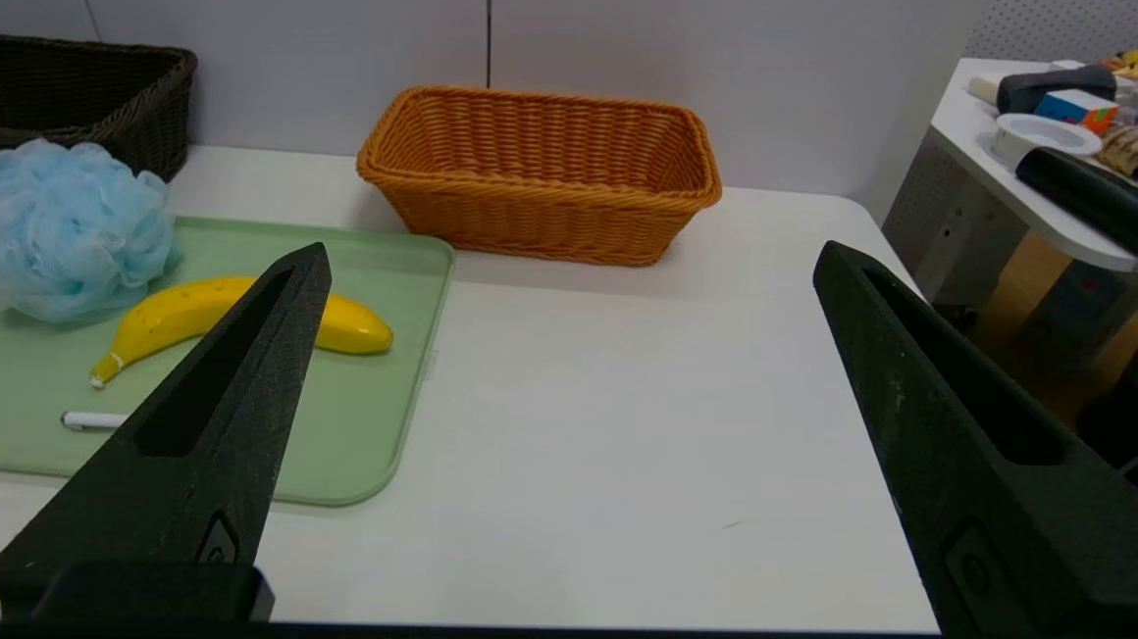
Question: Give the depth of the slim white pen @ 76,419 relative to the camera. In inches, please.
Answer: 15.3 in

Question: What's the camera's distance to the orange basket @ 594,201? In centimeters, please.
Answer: 47.7 cm

